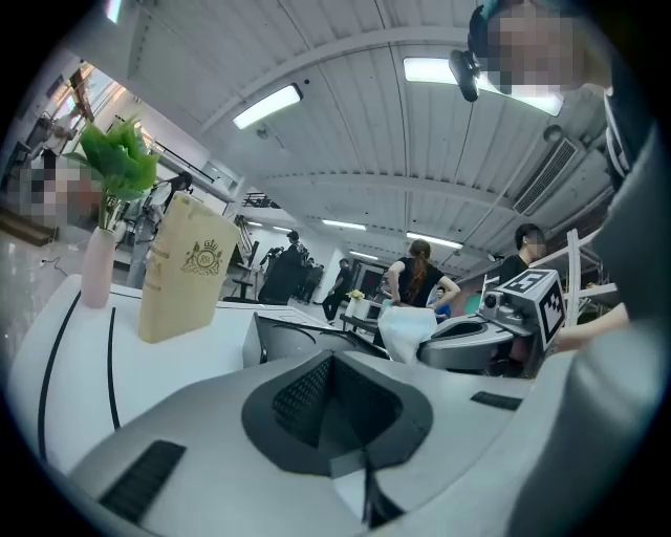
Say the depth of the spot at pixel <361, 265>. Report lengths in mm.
5171 millimetres.

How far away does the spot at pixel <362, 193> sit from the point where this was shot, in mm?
3099 millimetres.

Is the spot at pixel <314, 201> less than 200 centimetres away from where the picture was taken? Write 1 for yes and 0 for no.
0

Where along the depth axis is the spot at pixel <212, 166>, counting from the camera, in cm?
604.0 centimetres.

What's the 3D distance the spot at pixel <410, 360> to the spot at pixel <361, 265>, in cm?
508.3 centimetres.

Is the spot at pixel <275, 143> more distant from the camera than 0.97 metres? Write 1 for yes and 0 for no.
1

